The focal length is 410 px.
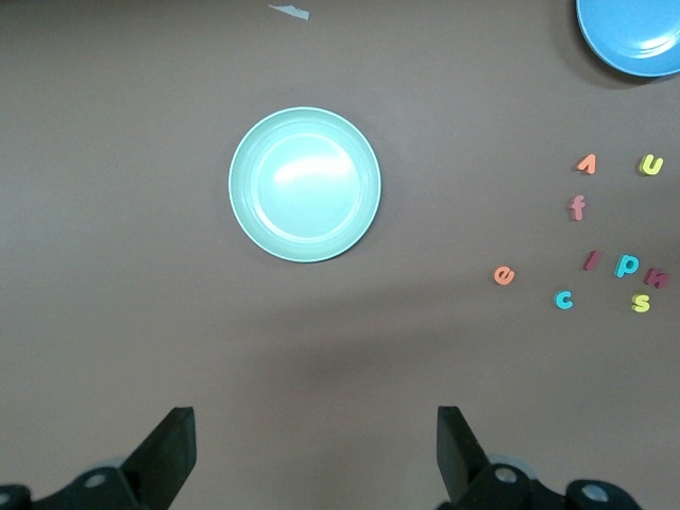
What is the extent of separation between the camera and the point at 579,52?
1.730 ft

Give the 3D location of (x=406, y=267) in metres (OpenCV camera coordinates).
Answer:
(0.086, 0.010, 0.565)

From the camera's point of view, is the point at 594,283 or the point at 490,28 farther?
the point at 594,283

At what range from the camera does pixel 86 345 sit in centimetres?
58.5

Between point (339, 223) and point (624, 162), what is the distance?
38.9cm

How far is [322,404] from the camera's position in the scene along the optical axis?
0.591 meters

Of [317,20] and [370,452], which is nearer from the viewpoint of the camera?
[317,20]

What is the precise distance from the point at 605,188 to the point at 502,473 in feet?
1.848

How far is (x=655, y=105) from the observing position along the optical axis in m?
0.534

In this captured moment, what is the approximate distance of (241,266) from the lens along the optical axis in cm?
56.8

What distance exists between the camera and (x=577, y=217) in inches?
21.62

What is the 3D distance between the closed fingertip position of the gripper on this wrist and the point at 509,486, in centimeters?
8.3

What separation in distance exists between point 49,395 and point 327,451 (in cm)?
41.4

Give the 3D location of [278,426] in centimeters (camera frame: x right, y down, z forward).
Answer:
(-9.4, 24.3, 59.6)

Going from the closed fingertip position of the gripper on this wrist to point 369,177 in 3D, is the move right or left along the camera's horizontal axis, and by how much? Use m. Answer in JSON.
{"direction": "right", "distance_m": 0.044}

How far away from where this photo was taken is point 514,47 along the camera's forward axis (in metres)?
0.528

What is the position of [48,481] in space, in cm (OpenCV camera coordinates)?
(-44.2, 33.3, 61.2)

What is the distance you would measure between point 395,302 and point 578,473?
37.5 centimetres

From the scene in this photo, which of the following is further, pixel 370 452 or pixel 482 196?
pixel 370 452

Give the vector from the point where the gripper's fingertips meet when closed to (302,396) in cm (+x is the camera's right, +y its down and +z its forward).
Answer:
(-4.9, 13.5, 42.6)

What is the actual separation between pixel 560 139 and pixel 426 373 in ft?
1.198

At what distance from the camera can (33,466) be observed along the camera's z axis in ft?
1.999

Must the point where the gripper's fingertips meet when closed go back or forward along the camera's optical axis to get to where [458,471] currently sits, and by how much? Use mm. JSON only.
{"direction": "back", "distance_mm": 42}

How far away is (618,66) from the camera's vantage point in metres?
0.513

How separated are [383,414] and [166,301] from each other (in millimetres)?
348
